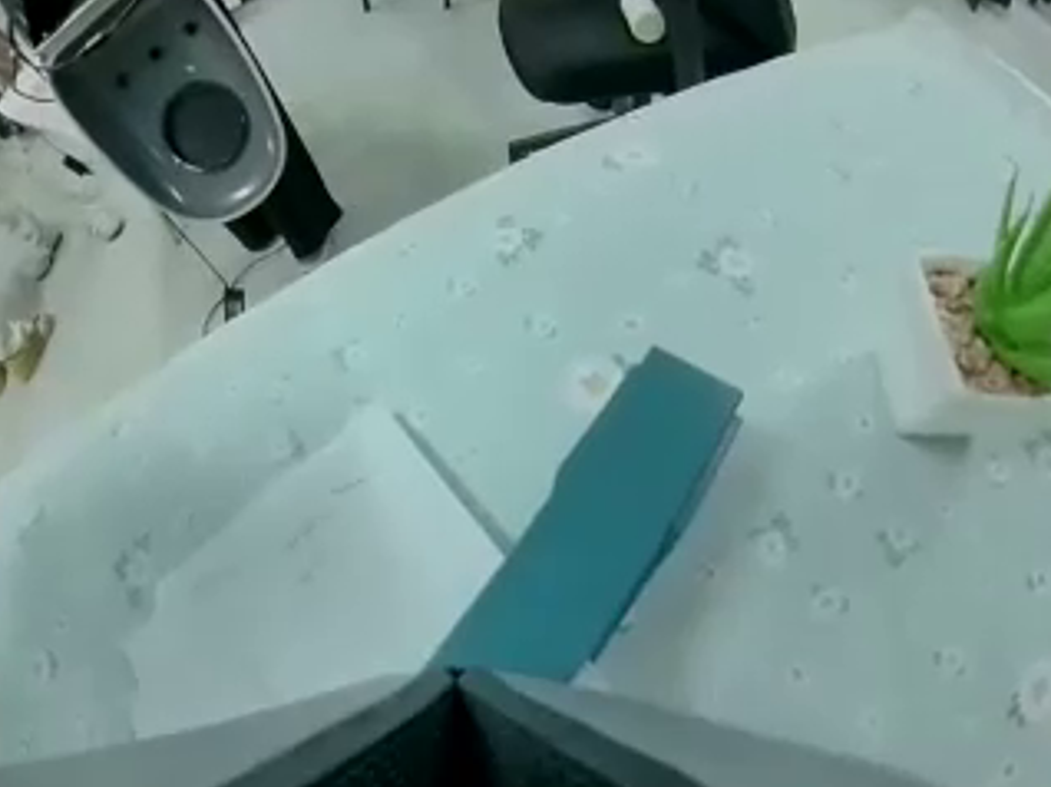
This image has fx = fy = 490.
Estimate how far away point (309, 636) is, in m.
0.165
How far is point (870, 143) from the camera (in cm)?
19.1
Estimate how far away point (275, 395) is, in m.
0.212
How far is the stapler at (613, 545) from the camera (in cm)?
11.5
